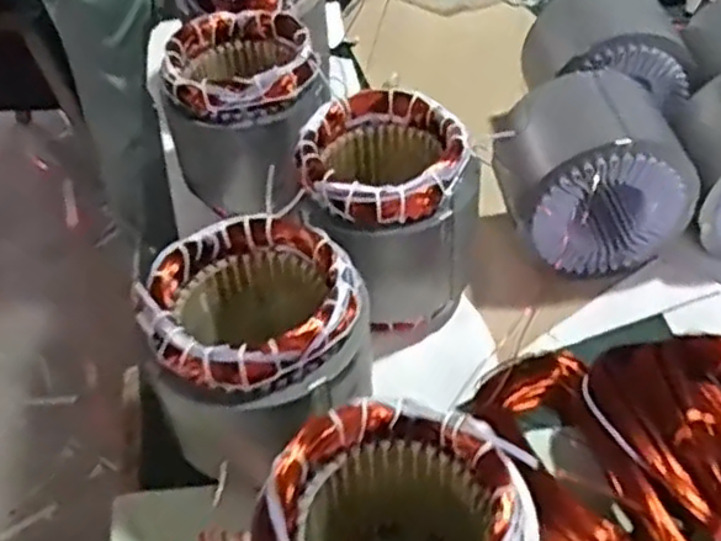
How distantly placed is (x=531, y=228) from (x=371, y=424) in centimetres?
28.6

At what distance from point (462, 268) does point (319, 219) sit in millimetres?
140

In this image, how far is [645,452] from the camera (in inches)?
24.18

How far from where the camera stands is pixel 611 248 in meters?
0.736

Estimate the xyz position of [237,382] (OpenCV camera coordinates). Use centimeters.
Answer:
(-7.9, 7.2, 53.7)

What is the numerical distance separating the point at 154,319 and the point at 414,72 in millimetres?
661

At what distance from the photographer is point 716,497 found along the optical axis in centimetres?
57.3

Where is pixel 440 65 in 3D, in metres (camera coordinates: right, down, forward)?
(0.107, -0.272, 1.100)

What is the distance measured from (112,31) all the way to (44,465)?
0.826 m

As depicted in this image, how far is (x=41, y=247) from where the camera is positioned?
2.161 metres

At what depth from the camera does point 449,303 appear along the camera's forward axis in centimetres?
73.4

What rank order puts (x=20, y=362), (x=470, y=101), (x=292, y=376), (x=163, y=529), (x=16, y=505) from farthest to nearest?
1. (x=20, y=362)
2. (x=16, y=505)
3. (x=470, y=101)
4. (x=163, y=529)
5. (x=292, y=376)

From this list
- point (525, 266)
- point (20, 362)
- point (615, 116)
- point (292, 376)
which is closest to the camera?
point (292, 376)

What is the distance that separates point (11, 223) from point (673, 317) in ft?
5.915

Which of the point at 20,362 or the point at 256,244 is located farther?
the point at 20,362

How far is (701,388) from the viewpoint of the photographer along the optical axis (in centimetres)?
67.0

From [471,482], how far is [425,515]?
11.9 cm

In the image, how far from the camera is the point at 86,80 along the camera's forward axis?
146.2 centimetres

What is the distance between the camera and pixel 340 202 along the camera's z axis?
651mm

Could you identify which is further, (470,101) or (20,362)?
(20,362)

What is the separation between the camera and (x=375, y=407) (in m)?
0.501

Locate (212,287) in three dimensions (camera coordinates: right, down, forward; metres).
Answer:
(-0.111, 0.013, 0.629)

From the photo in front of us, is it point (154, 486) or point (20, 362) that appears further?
point (20, 362)
